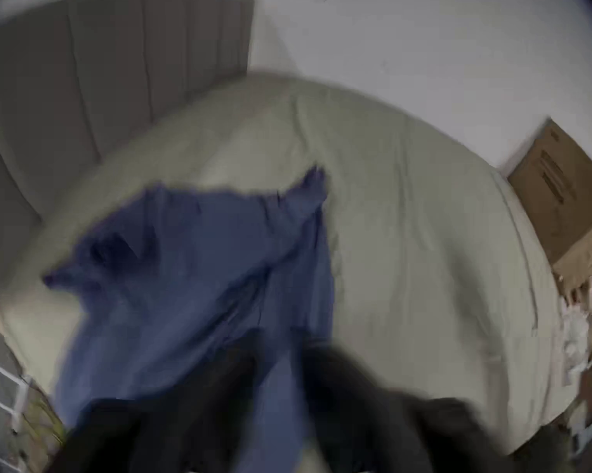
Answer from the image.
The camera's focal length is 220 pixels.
spatial distance the spot at pixel 443,349 to the spot at pixel 342,239 (centimetres) = 19.3
sensor-to-spot at pixel 271,62 distance (centimetres) = 69.2
farther object (the spot at pixel 230,100 | the spot at pixel 136,138) = spot at pixel 230,100
d(the spot at pixel 428,92, the spot at pixel 230,100) (centimetres) = 87.8
the spot at pixel 349,248 depth (centimetres) = 25.3
estimated 3D distance, the spot at pixel 136,138 to the spot at pixel 271,62 (centimetres) = 68.8
distance camera to the spot at pixel 342,239 (centimetres) = 25.9
the spot at pixel 428,92 depth value (centimetres) = 73.7
